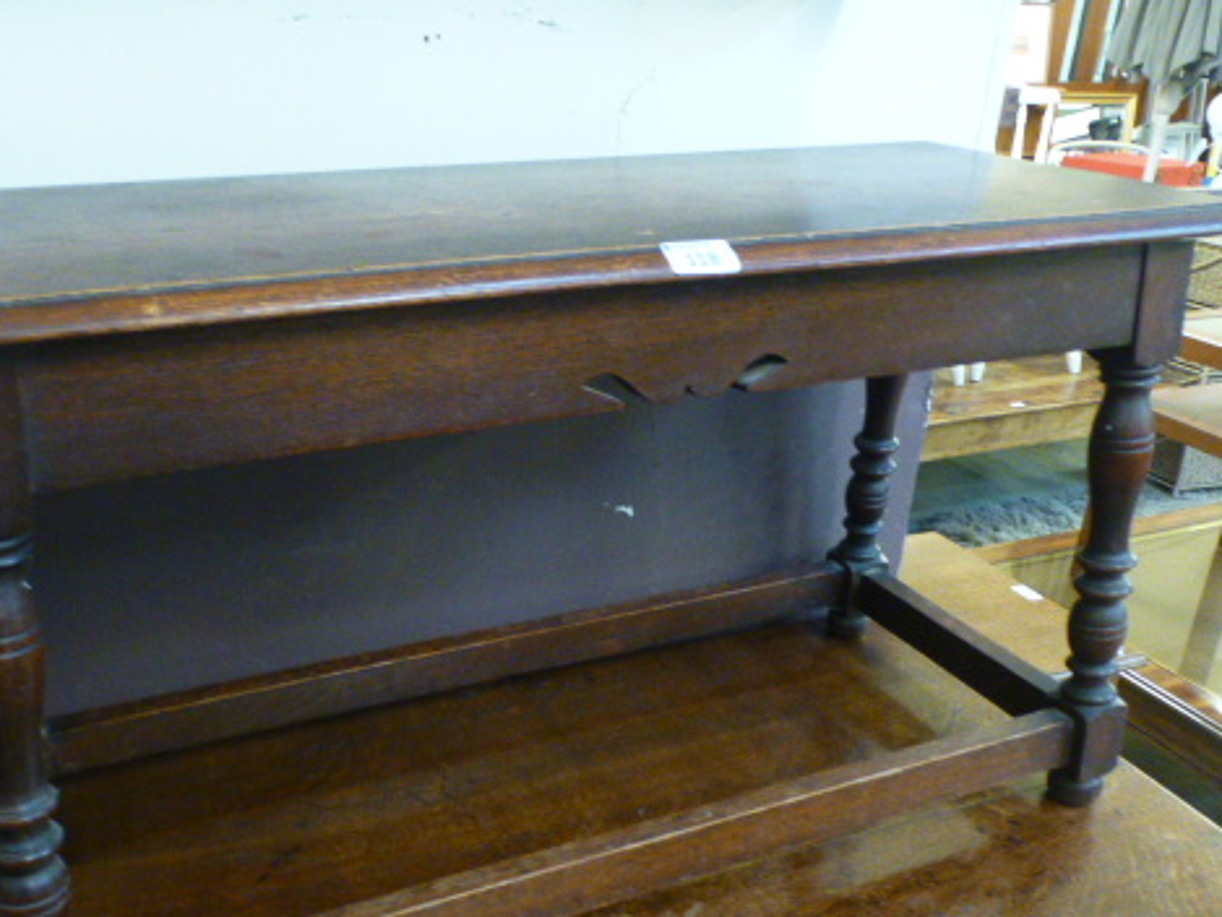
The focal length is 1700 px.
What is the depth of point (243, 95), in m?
1.213
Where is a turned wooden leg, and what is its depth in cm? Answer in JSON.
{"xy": [22, 834], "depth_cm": 94.8}
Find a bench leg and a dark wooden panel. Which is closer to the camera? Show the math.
Bench leg: at (1106, 574), depth ≈ 121.8 cm
Dark wooden panel: at (535, 363), depth ≈ 95.8 cm
Comparison: 95.8 < 121.8
Closer: dark wooden panel
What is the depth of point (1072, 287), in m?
1.090
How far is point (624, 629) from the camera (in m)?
1.417
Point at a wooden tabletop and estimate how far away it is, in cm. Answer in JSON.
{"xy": [431, 238], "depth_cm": 97.6}
